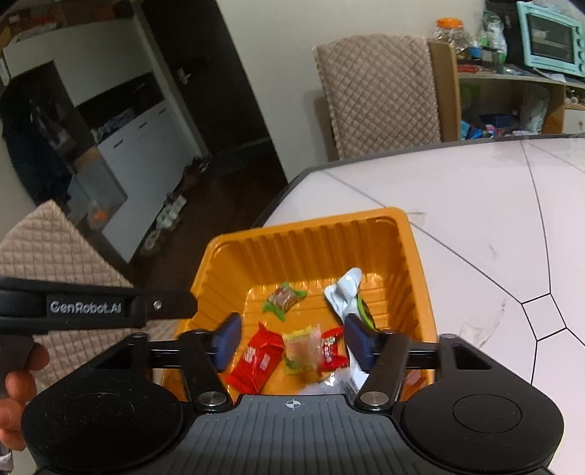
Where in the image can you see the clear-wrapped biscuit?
[301,348]

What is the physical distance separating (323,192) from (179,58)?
288.2 cm

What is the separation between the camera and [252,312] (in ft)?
0.997

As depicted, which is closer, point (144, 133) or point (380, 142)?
point (380, 142)

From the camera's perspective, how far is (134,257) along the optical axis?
1.851 m

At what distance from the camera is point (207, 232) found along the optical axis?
73.86 inches

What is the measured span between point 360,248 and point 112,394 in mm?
262

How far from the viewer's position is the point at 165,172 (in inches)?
93.14

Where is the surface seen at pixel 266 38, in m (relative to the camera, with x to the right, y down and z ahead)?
(-0.113, -0.872, 0.975)

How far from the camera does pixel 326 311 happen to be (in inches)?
10.95

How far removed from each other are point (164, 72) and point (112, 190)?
4.970 ft

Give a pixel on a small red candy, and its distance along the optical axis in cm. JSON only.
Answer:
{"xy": [330, 348], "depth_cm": 22.6}

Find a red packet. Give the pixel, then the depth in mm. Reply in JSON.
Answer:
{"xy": [257, 361], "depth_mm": 227}

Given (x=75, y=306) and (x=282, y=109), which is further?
(x=282, y=109)

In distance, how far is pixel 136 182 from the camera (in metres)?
1.965

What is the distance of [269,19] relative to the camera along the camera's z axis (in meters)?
0.910

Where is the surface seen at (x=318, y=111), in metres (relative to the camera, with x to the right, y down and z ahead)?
(0.121, -0.600, 1.212)

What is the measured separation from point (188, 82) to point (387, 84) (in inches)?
95.32

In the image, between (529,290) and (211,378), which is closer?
(211,378)

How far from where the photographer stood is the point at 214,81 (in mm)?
2442
